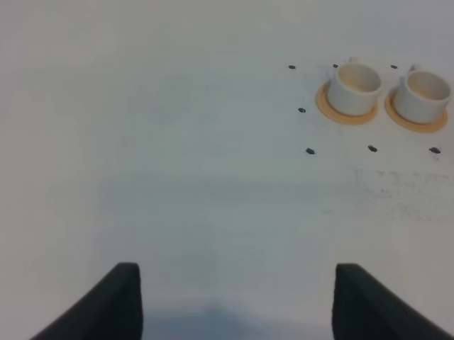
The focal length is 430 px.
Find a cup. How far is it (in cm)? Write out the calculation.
Pixel: (355, 85)
Edge pixels: (342, 113), (367, 66)
Span in the image = sqrt((367 - 342)^2 + (113 - 66)^2) = 53 px
Real span ≈ 5.6 cm
Distance = focal length * real span / span in the image = 430 * 5.6 / 53 = 45.4 cm
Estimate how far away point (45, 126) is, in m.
0.41
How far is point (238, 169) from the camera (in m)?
0.40
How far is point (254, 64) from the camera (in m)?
0.50
